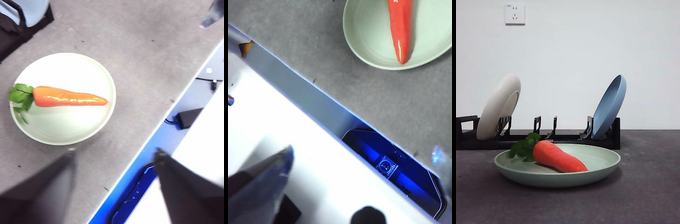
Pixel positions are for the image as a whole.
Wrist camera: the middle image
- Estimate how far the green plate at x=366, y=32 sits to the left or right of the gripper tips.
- Right 0.4 cm
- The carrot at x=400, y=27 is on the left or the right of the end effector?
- Right
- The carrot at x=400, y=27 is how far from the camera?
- Approximately 30.8 cm
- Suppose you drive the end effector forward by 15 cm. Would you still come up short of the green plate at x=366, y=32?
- Yes
